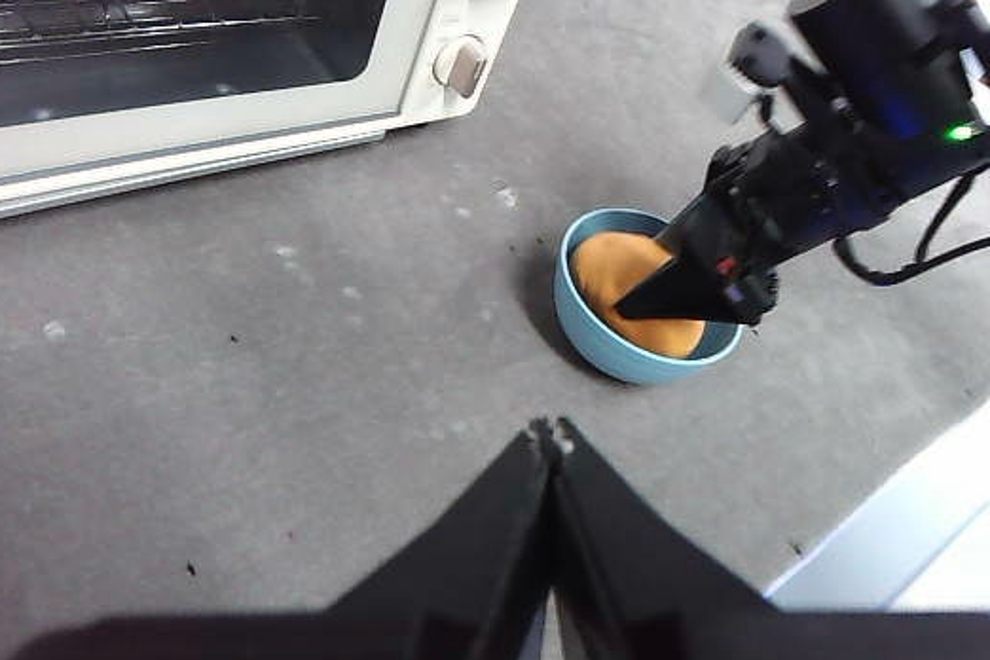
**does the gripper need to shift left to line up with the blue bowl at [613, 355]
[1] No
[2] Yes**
1

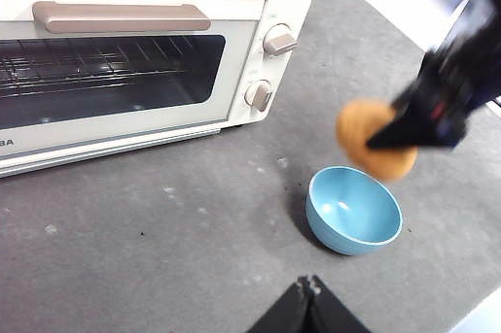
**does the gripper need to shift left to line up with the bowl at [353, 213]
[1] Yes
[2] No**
2

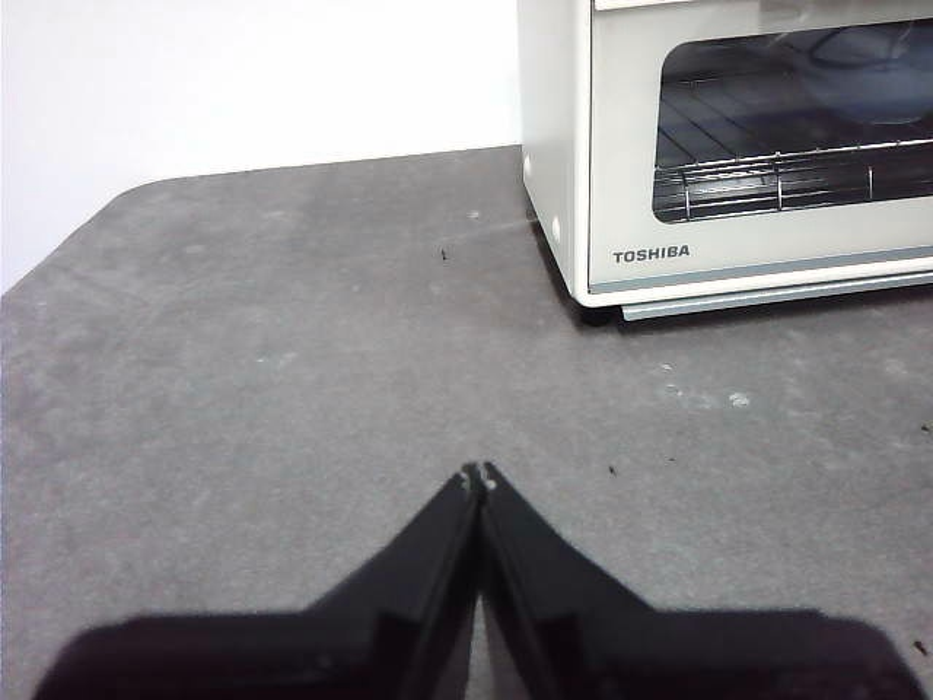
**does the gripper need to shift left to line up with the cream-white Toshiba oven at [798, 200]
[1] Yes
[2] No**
2

